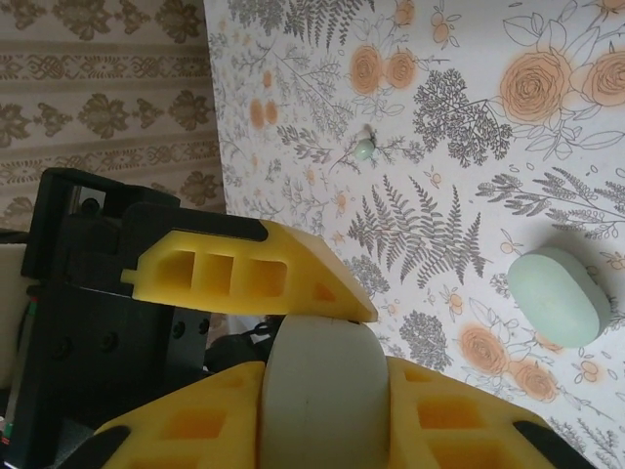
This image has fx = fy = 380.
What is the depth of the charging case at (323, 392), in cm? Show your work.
True span ≈ 2.5 cm
Edges: (262, 392), (388, 392)
Span in pixels = 388 − 262 = 126 px
Distance from the camera = focal length × true span / span in pixels = 380 × 2.5 / 126 = 7.5 cm
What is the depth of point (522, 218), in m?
0.25
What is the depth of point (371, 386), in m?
0.07
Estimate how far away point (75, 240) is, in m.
0.10
